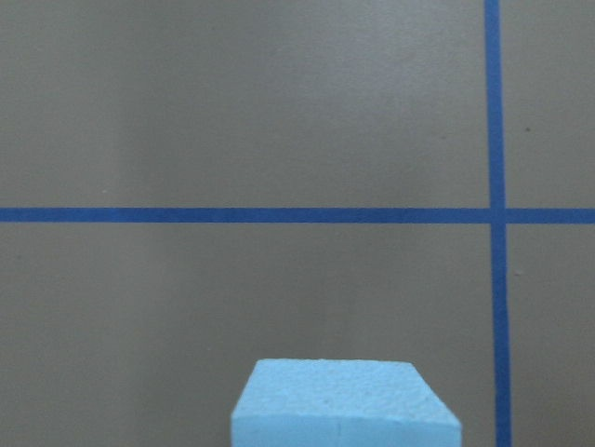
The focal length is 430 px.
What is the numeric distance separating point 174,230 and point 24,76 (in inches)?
6.05

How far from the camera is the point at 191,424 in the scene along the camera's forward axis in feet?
0.938

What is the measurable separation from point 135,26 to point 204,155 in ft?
0.340

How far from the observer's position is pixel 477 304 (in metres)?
0.279

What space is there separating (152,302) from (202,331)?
39 mm

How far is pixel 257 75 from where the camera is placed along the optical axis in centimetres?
29.3

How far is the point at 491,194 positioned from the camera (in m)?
0.282

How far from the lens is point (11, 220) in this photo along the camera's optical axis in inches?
11.71

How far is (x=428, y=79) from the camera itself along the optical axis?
287 millimetres

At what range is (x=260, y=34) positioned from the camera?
294mm

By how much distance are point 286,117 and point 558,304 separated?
0.215m

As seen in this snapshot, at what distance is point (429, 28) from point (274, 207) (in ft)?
0.522

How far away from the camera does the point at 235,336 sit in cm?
28.7

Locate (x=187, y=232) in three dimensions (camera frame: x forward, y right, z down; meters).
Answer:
(0.291, -0.075, 0.007)

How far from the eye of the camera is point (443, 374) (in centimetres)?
27.9

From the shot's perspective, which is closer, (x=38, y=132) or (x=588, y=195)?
(x=588, y=195)

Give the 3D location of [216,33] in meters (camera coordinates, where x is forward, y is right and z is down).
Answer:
(0.295, -0.056, -0.129)

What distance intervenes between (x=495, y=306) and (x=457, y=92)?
143 millimetres

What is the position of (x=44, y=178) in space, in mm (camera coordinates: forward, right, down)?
(297, -176, -30)
